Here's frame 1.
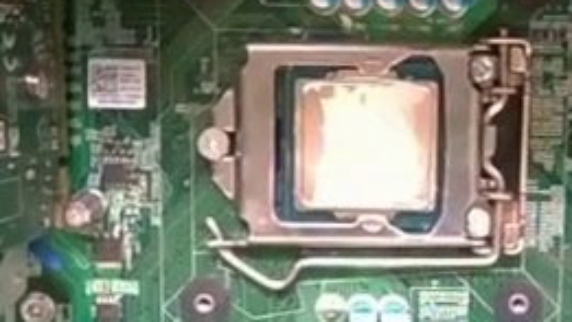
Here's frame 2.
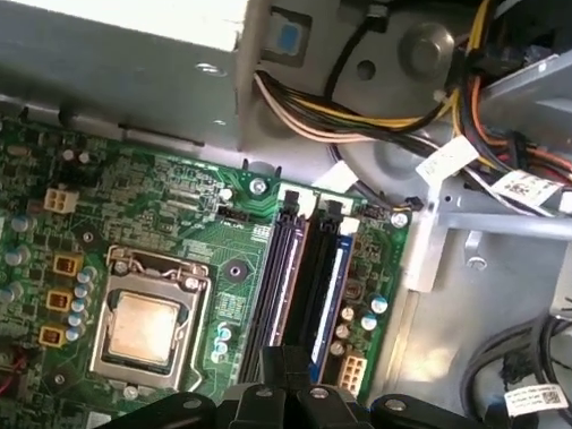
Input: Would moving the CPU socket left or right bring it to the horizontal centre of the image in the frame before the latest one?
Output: left
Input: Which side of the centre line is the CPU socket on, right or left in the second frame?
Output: left
